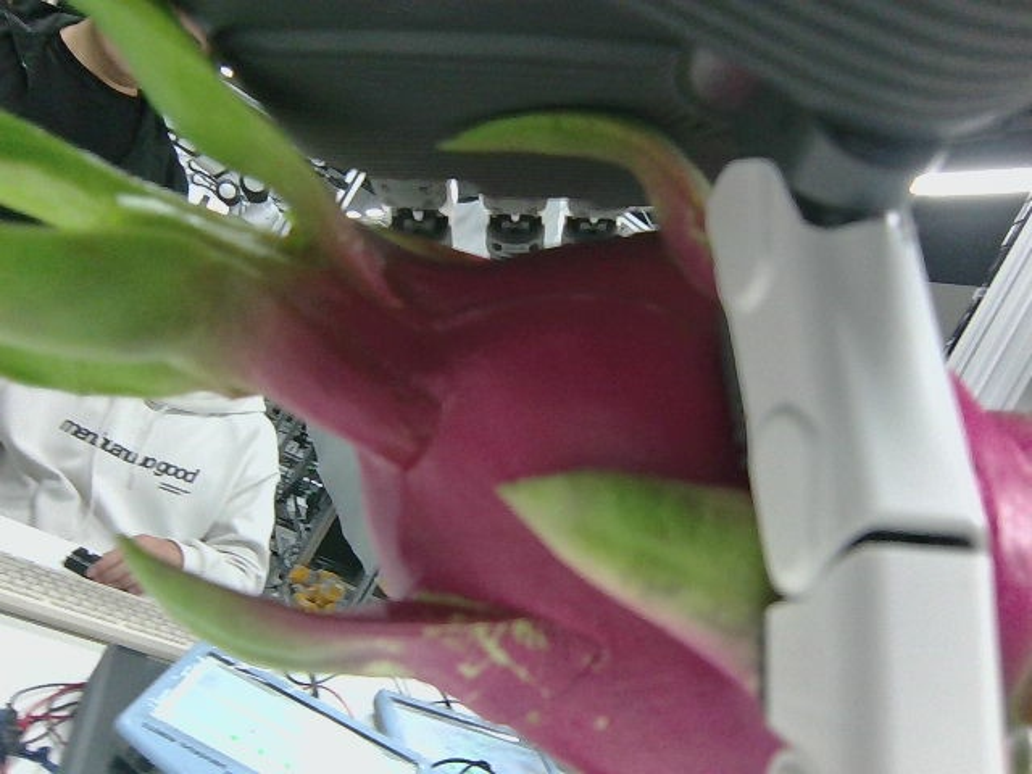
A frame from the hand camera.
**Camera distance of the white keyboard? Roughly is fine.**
About 0.88 metres.

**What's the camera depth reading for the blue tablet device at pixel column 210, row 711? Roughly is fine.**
I'd estimate 0.70 metres.

